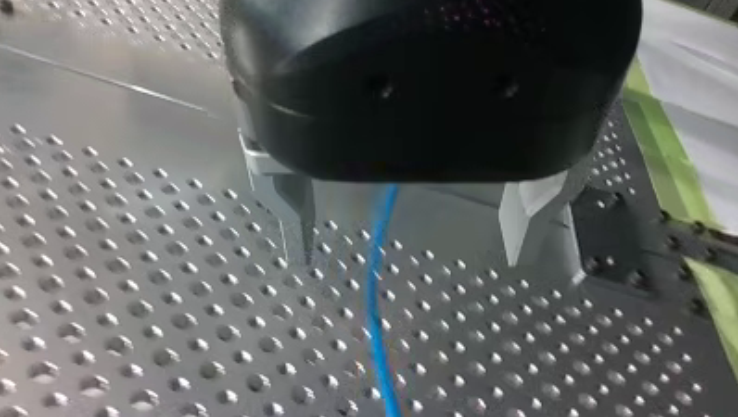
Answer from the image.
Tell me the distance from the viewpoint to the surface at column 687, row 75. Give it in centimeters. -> It's 70.0 centimeters away.
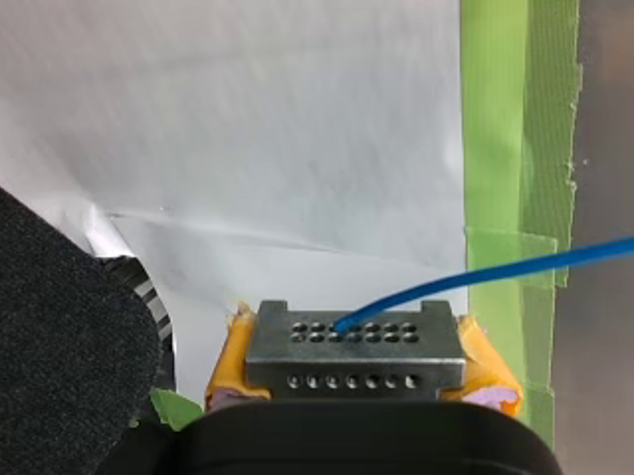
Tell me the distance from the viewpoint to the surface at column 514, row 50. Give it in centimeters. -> It's 21.2 centimeters away.
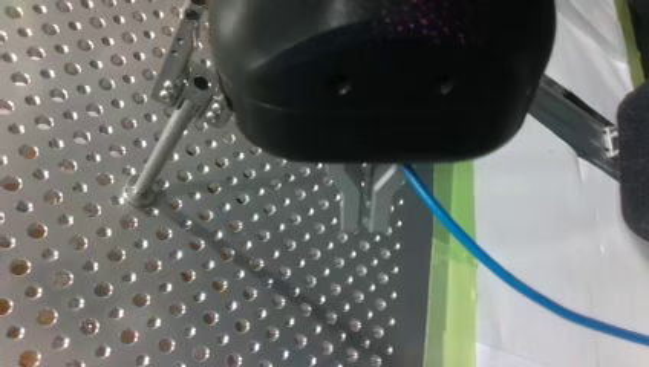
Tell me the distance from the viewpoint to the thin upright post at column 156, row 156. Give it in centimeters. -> It's 23.0 centimeters away.
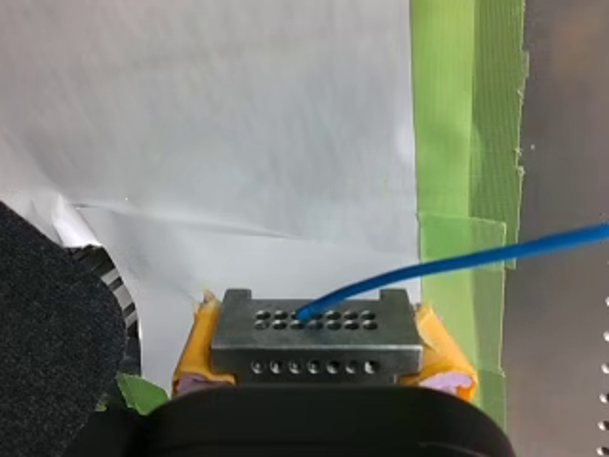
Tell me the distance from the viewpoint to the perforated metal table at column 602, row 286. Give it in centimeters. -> It's 24.4 centimeters away.
